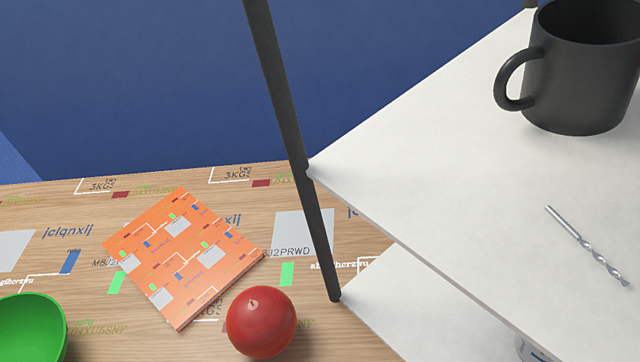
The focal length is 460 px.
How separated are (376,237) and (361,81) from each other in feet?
1.102

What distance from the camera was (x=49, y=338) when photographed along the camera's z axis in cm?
58.7

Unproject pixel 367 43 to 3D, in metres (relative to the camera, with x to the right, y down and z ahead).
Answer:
(0.081, -0.233, 0.782)

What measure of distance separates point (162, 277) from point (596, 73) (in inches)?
21.42

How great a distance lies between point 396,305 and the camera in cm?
54.2

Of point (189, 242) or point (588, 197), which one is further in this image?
point (189, 242)

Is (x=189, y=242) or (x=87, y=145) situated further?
(x=87, y=145)

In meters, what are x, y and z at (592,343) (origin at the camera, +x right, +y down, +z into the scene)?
(0.157, 0.094, 0.265)

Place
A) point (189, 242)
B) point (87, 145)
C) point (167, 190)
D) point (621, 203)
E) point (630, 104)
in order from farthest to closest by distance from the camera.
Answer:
point (87, 145) > point (167, 190) > point (189, 242) > point (630, 104) > point (621, 203)

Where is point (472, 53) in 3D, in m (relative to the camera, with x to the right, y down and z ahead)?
(0.161, -0.134, 0.486)

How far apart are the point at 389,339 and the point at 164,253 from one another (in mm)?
334

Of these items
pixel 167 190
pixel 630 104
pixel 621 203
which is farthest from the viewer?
pixel 167 190

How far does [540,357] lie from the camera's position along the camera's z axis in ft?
1.425

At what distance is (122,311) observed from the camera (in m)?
0.607

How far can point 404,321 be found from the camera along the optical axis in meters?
0.526

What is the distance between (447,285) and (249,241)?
0.270 meters

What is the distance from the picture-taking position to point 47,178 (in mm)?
1069

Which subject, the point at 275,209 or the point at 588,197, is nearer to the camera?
the point at 588,197

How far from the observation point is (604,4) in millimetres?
374

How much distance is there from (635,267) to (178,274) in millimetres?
515

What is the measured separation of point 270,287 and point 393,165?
0.725 ft

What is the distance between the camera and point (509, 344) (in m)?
0.489

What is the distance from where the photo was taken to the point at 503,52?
479mm
